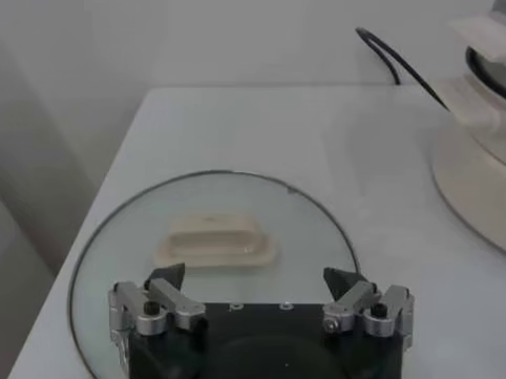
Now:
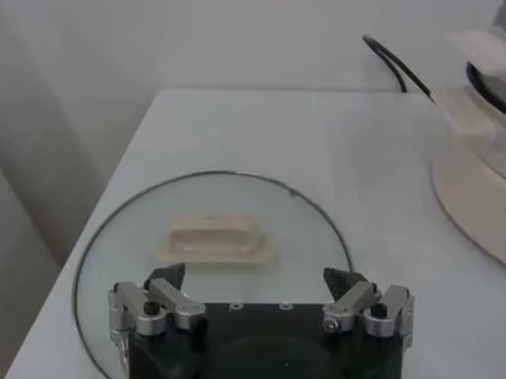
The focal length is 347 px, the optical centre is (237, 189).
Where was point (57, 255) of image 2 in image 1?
[50, 264]
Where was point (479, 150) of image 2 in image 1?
[482, 140]
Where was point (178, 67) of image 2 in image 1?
[169, 66]
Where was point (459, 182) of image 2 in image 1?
[461, 173]
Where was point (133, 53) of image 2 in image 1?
[122, 52]
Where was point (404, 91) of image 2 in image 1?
[398, 84]
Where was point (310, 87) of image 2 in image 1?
[303, 83]
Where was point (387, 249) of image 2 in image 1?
[392, 244]
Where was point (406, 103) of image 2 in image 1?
[401, 96]
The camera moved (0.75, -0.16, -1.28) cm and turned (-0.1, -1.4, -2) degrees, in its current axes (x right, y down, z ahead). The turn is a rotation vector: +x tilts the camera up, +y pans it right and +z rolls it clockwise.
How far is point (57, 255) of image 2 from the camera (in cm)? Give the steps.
Same point in image 1: (50, 264)
Lens distortion: small
Corrected for the turn = (50, 264) rotated by (0.1, 1.4, 2) degrees = (58, 256)
Disparity in x = 58 - 57 = 1 px, too small to triangulate
Depth by eye ~ 102.0 cm
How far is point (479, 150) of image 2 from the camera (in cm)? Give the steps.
Same point in image 1: (482, 140)
Lens distortion: small
Corrected for the turn = (482, 140) rotated by (0.1, 1.4, 2) degrees = (497, 147)
Disparity in x = 497 - 479 = 18 px
Pixels from centre = 497 - 237 = 260 px
Depth = (focal length * move right - pixels from centre * move ahead) / disparity = (347 * 0.75 - 260 * (-1.28)) / 18 = (260.25 - (-332.8)) / 18 = 593.05 / 18 = 32.9 cm
